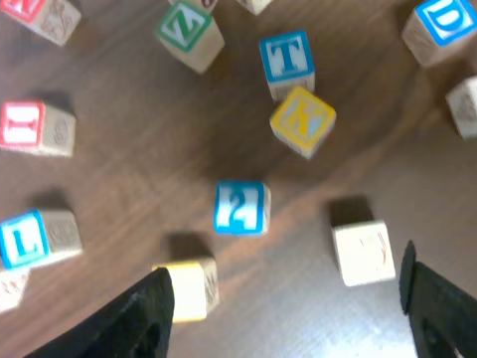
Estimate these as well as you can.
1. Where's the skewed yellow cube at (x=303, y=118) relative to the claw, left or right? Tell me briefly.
The answer is right.
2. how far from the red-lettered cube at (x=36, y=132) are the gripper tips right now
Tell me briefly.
About 20.5cm.
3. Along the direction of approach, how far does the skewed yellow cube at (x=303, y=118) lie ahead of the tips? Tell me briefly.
Approximately 12.2cm.
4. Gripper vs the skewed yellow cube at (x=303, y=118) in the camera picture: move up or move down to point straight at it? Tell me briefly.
Go up to aim at the skewed yellow cube at (x=303, y=118).
